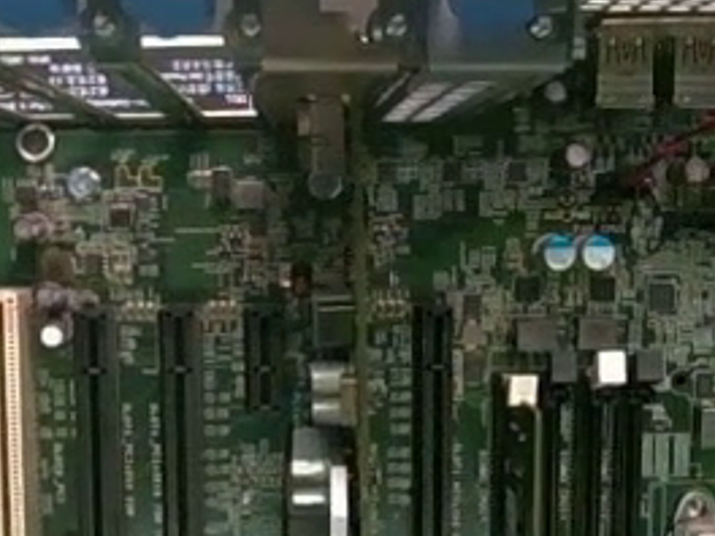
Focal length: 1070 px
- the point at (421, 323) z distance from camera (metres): 0.261
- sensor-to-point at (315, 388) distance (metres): 0.200
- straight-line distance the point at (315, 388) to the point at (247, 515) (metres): 0.077
